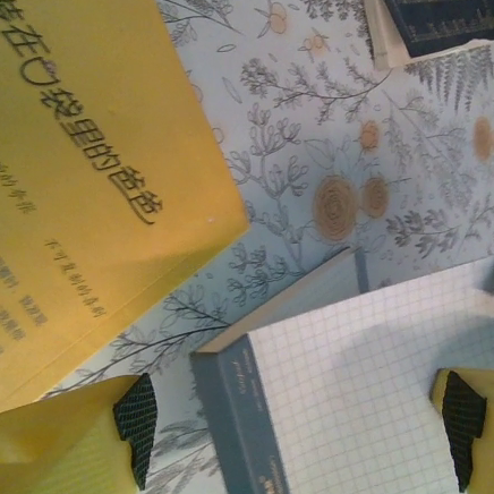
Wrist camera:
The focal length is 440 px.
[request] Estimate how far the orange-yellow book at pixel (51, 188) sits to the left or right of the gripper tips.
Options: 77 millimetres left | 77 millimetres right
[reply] 77 millimetres left
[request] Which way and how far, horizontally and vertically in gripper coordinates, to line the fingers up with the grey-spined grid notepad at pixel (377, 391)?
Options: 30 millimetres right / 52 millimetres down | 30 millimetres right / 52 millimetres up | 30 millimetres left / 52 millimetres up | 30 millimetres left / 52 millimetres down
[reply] 30 millimetres right / 52 millimetres down
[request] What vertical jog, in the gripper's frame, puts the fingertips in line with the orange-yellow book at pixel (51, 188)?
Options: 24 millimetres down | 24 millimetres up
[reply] 24 millimetres up
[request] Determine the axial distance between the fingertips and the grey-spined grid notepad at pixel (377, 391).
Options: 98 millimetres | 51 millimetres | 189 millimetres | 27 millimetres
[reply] 51 millimetres
